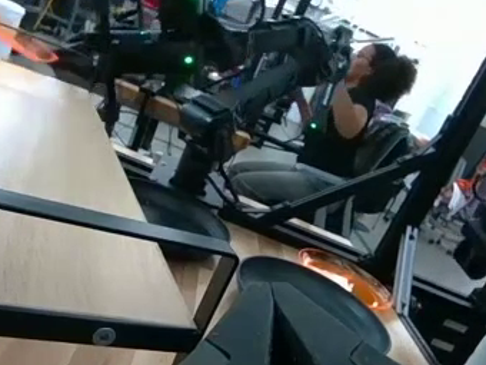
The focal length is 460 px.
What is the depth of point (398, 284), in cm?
73.3
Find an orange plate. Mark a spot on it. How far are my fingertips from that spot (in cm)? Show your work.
Where the fingertips would meet: at (276, 303), depth ≈ 11.0 cm
Orange plate: at (380, 298), depth ≈ 70.1 cm
Forward = object depth − fingertip depth = 70.1 − 11.0 = 59.1 cm
Right of the fingertips ≈ 21.4 cm
Down from the fingertips ≈ 9.6 cm
Total distance = √(forward² + right² + down²) = √(59.1² + 21.4² + 9.6²) = 63.6 cm
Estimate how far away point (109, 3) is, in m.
0.581
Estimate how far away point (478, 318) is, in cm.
80.8
